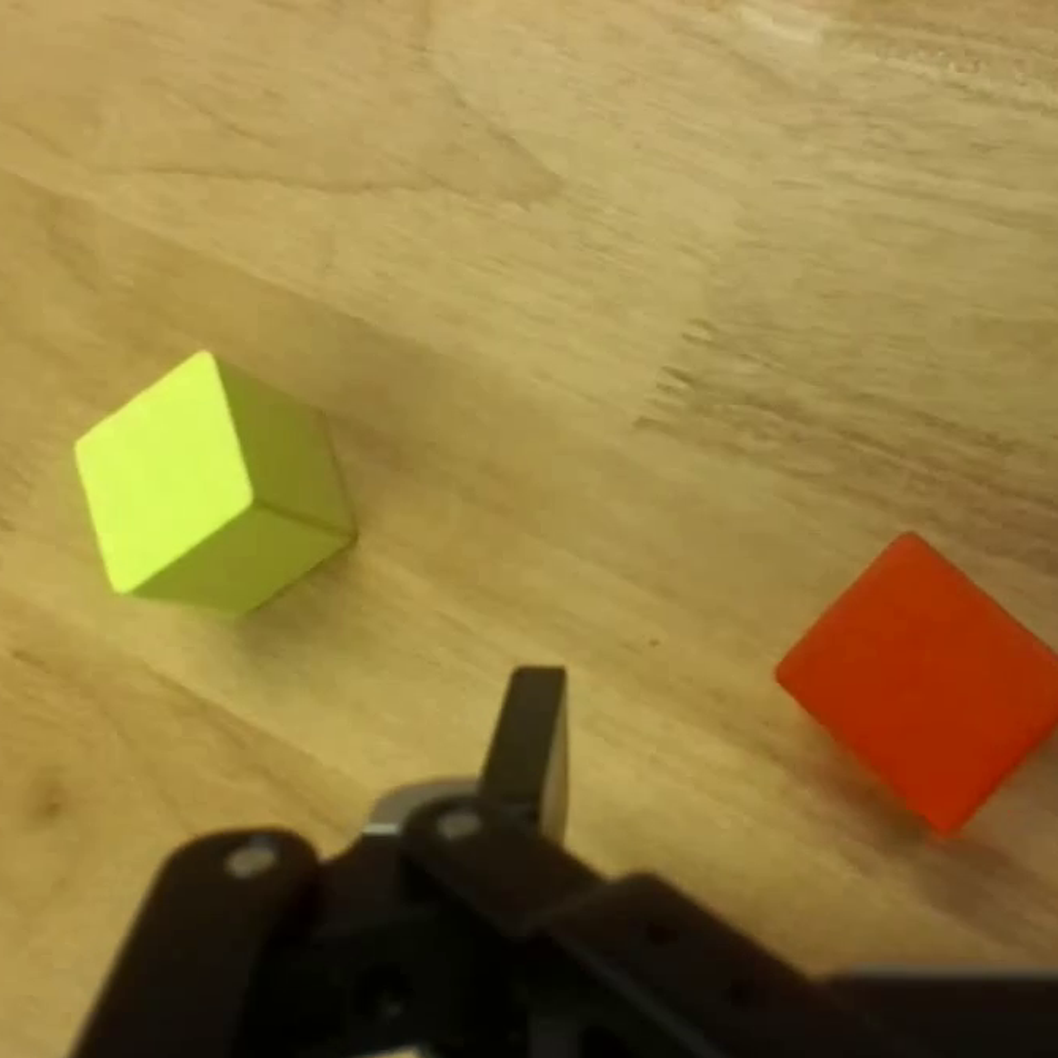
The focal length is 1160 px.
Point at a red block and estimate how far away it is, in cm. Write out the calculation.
Position in the image: (933, 685)
Opposite edges: (841, 595), (1018, 765)
Span in pixels = √((1018 - 841)² + (765 - 595)²) = 245 px
Real span ≈ 3.2 cm
Distance from the camera = focal length · real span / span in pixels = 1160 · 3.2 / 245 = 15.2 cm
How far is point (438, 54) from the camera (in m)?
0.22
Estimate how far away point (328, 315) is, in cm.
22.2
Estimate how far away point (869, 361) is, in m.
0.20
